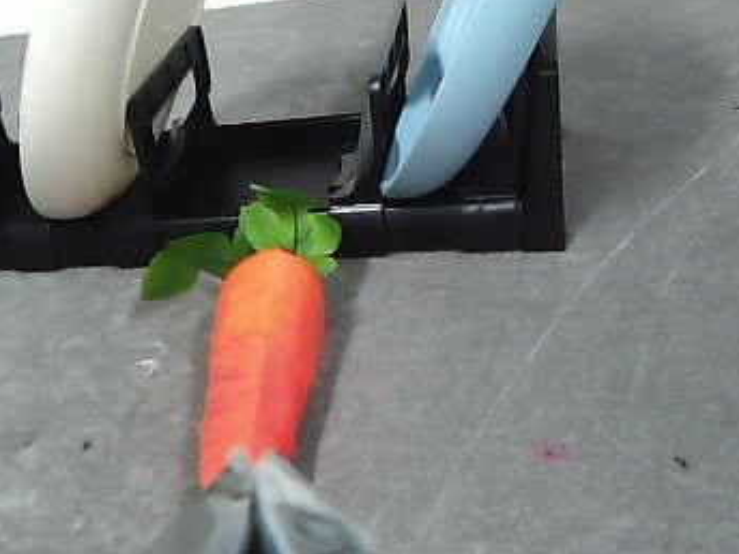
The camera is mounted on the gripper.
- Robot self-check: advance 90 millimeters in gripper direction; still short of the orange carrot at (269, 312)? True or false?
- true
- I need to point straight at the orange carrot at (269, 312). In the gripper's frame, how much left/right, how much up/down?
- right 5 millimeters, then down 54 millimeters
